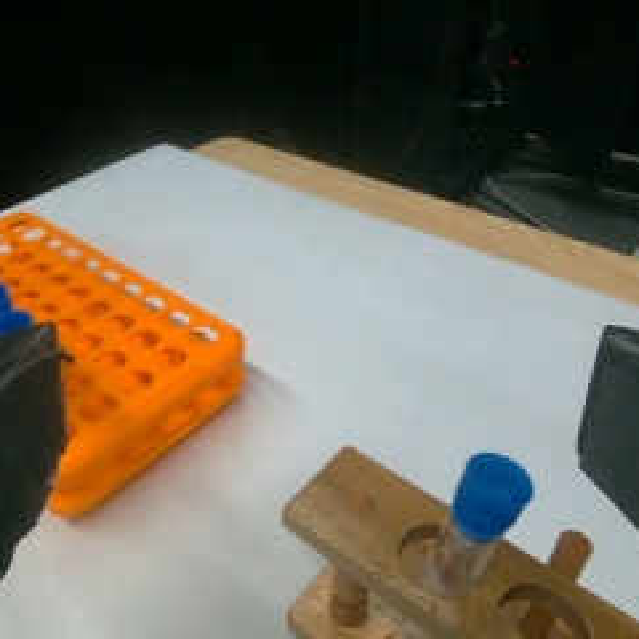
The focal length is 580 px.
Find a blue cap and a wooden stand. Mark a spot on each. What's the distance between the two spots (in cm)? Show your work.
Blue cap: pixel (496, 485), depth ~ 13.9 cm
Wooden stand: pixel (360, 512), depth ~ 17.8 cm
Offset across the image ~ 3.2 cm
Depth offset = 17.8 - 13.9 = 3.9 cm
Straight-line distance = sqrt(offset across the image**2 + depth offset**2) = sqrt(3.2**2 + 3.9**2) = 5.0 cm
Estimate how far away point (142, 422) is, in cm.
26.9
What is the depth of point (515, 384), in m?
0.333
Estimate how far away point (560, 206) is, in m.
1.738
